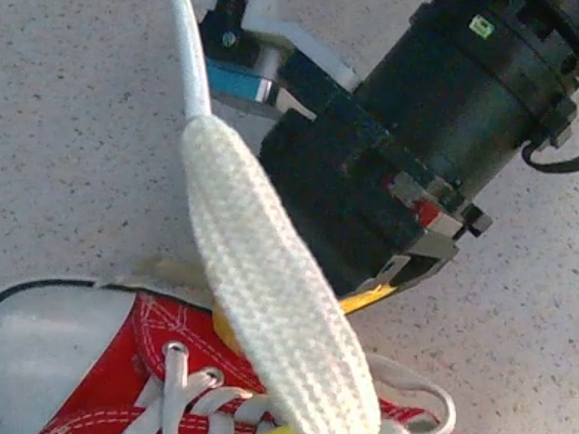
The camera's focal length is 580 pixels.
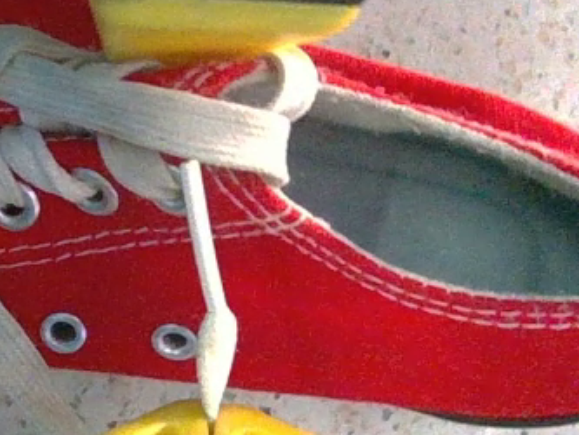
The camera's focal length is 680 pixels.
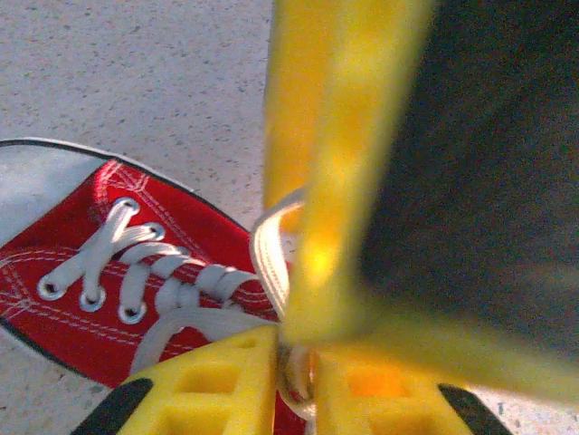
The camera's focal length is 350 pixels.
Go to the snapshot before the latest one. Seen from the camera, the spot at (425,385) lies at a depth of 0.123 m.
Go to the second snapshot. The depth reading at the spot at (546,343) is 0.117 m.
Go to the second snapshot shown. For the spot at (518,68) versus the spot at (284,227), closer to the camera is the spot at (284,227).
